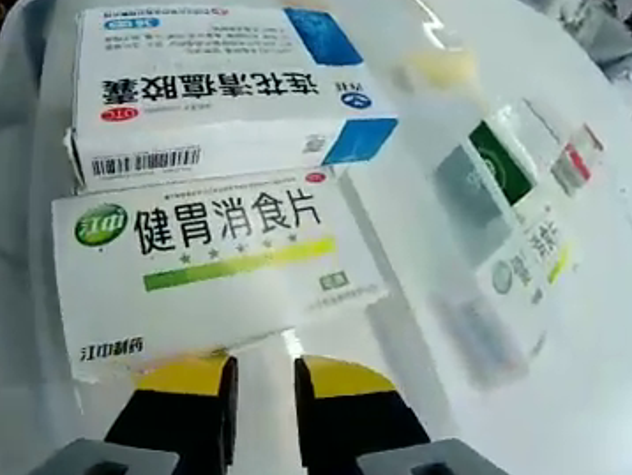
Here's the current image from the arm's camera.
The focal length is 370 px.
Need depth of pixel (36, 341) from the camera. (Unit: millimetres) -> 111
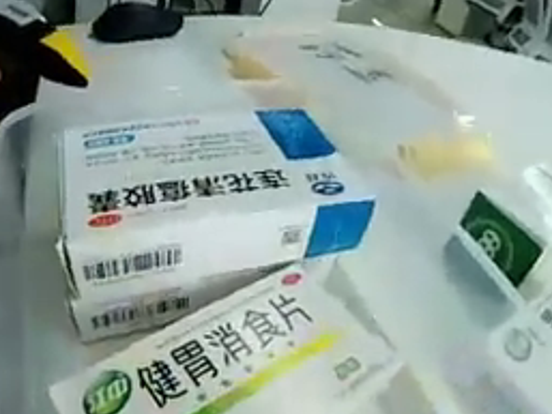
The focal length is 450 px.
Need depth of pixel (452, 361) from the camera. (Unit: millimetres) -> 199
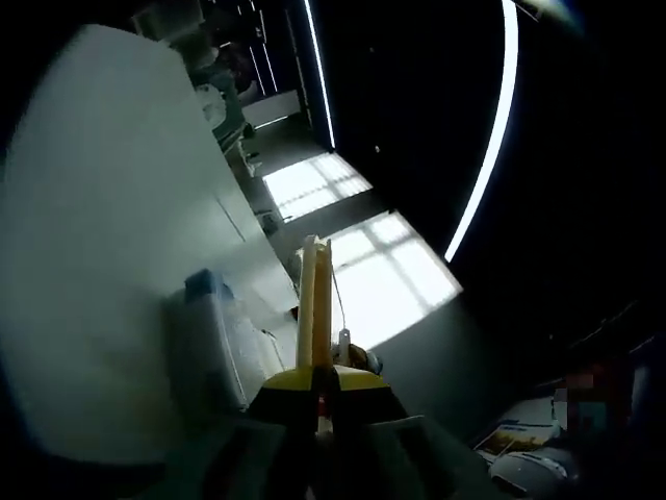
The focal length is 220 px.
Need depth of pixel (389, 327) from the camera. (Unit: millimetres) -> 2477
